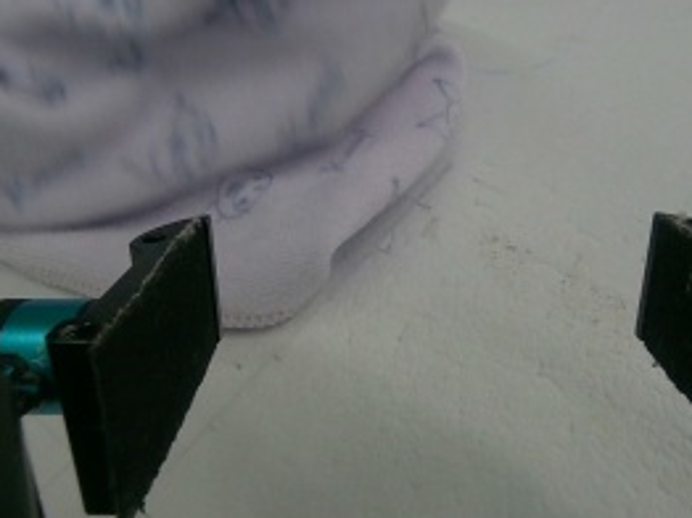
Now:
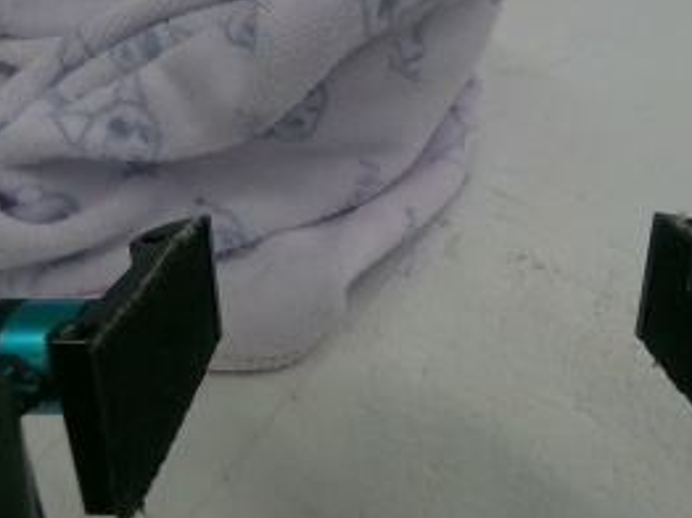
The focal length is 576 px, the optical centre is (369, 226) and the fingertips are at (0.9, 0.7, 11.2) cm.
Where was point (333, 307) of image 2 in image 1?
[319, 272]
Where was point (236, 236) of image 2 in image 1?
[229, 204]
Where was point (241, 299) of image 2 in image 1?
[232, 259]
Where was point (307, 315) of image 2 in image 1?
[294, 278]
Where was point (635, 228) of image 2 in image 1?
[604, 217]
